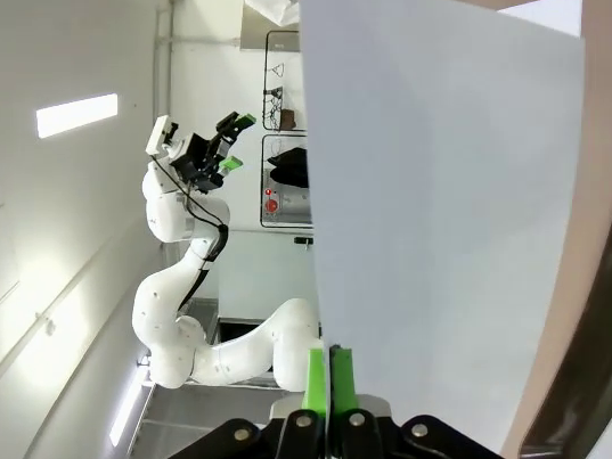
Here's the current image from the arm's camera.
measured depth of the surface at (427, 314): 0.17 meters
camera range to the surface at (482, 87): 0.14 meters
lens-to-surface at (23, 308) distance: 2.01 meters
